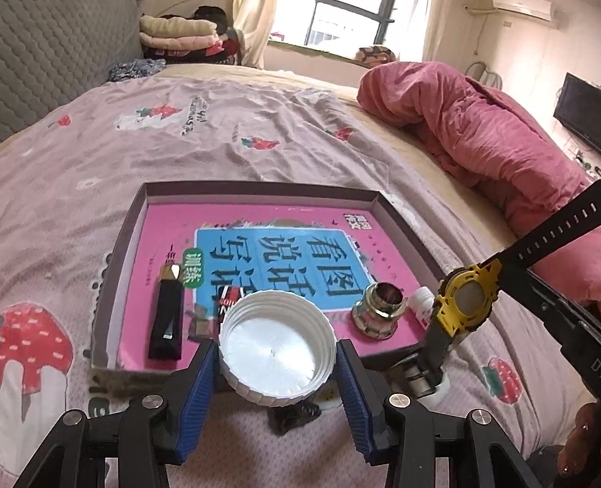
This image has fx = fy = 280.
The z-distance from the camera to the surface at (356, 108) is 1.101m.
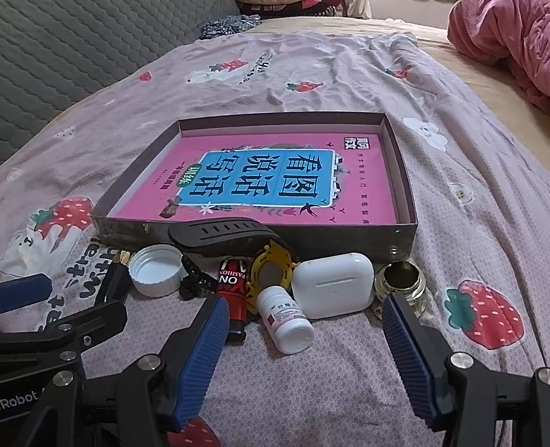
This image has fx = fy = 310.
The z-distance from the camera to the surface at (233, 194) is 0.327m.
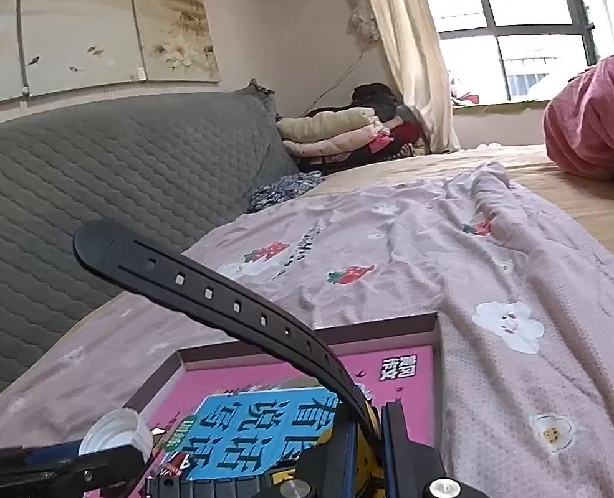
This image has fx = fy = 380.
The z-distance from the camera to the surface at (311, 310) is 0.486m.
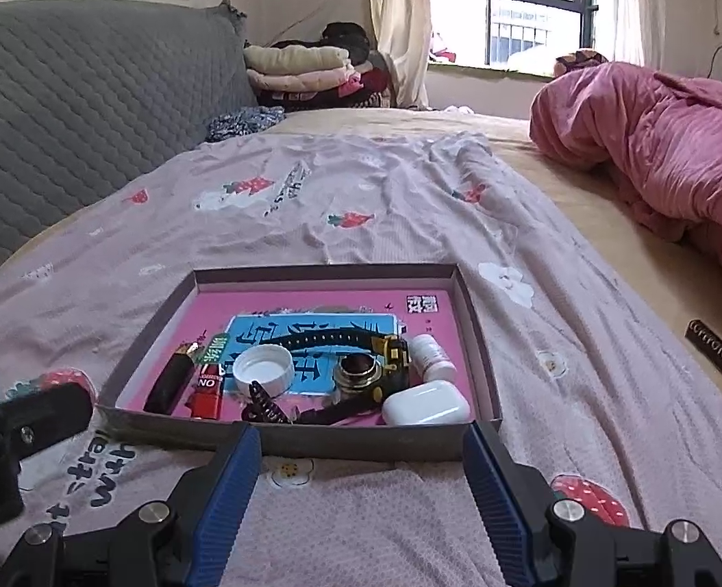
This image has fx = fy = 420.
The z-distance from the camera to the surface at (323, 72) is 1.834m.
